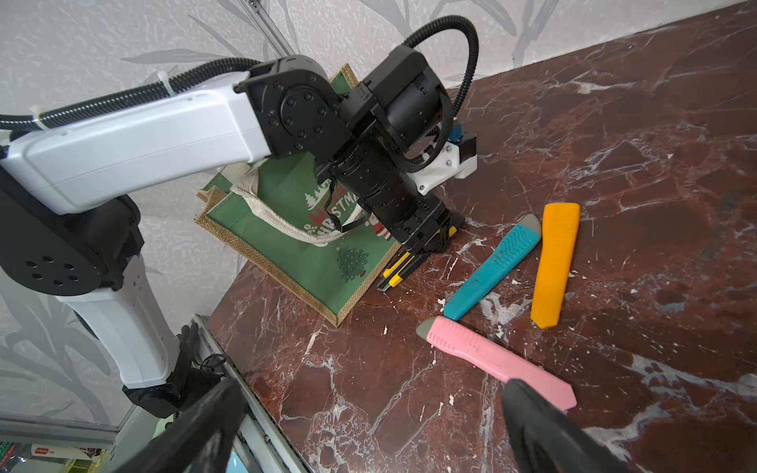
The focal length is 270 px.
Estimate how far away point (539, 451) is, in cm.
7.8
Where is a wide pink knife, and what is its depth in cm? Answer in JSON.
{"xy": [440, 330], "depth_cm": 31.3}
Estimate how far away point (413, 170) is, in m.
0.28
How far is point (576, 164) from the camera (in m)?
0.35
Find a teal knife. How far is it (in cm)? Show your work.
Pixel: (521, 239)
Edges: (448, 317), (538, 221)
Apparent size = √((538 − 448)² + (317 − 221)²) = 132 px
Real size ≈ 15.3 cm
Distance = focal length × real size / apparent size = 270 × 15.3 / 132 = 31.3 cm
